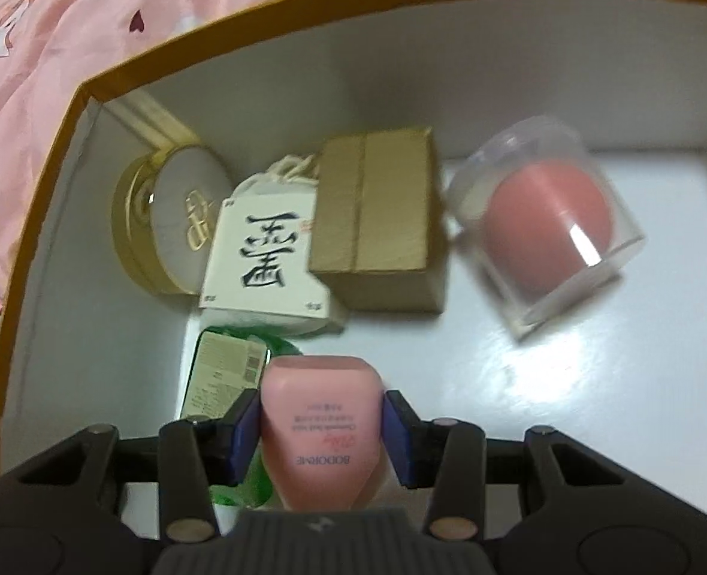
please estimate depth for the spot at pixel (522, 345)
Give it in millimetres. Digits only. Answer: 188
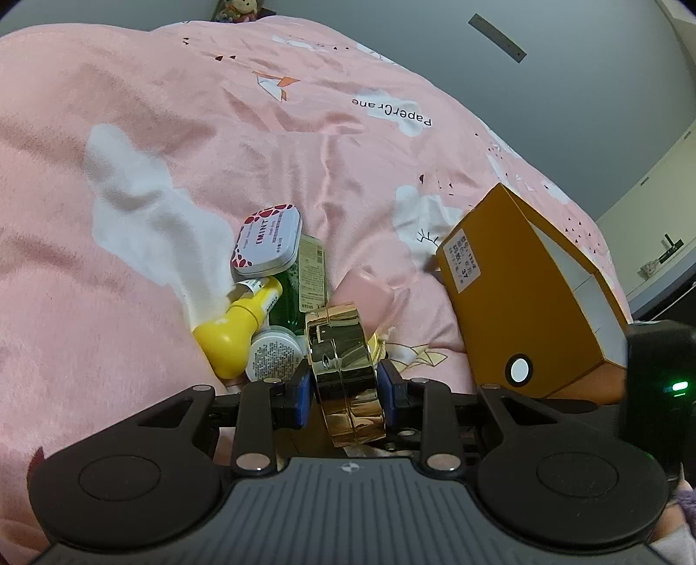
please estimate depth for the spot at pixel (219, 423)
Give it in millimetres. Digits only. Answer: 89
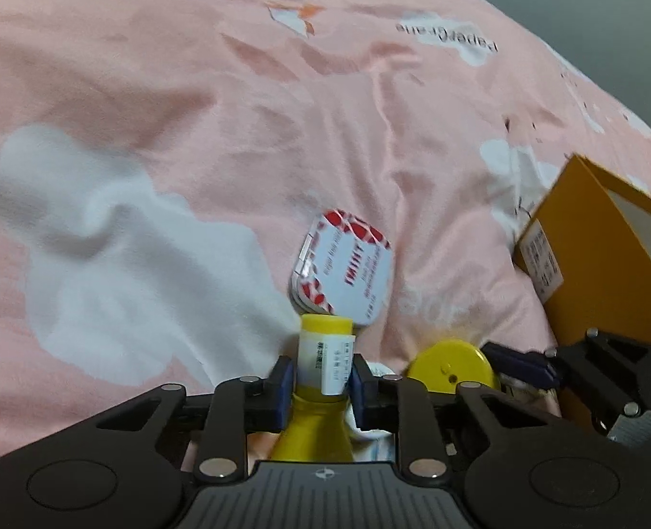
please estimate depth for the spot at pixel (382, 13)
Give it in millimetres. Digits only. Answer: 474
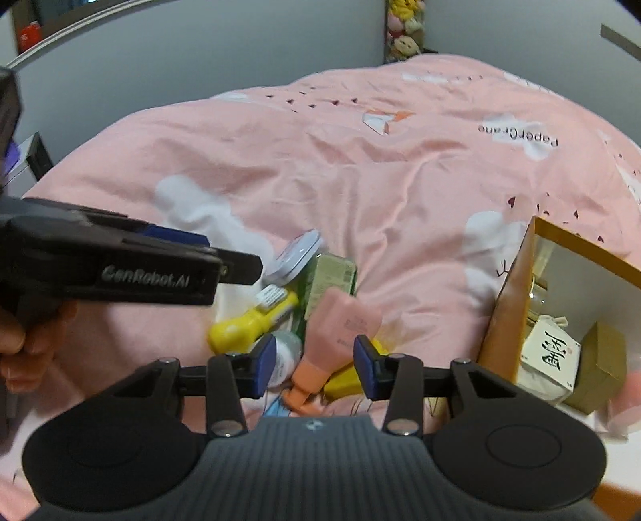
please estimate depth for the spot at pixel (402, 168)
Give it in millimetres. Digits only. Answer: 357
